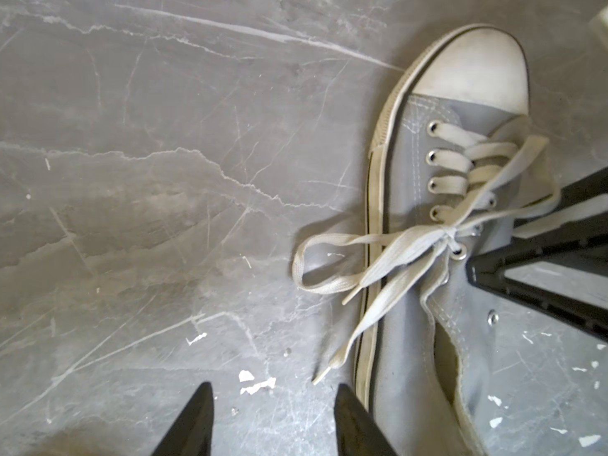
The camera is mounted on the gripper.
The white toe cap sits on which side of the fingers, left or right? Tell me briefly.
Going by the photo, right.
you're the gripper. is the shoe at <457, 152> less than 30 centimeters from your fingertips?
Yes.
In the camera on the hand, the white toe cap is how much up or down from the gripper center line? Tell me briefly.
Around 9.9 centimeters up, I think.
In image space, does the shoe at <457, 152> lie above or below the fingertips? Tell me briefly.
The shoe at <457, 152> appears above the fingertips in the picture.
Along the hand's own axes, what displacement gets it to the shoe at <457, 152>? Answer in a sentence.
It's 12.4 centimeters right, 5.4 centimeters up and 12.7 centimeters forward.
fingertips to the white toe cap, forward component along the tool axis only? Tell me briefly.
About 15.3 centimeters, forward only.
